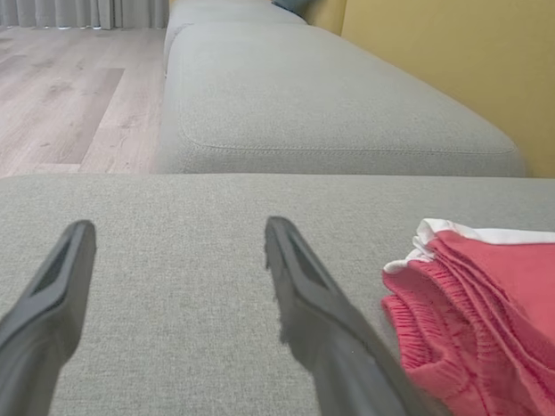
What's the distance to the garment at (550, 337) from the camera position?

22.7 centimetres

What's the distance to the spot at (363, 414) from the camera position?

6.6 centimetres

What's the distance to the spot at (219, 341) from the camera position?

26.1 centimetres

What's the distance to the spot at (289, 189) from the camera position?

45.4 centimetres

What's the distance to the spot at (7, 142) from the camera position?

129.8 centimetres

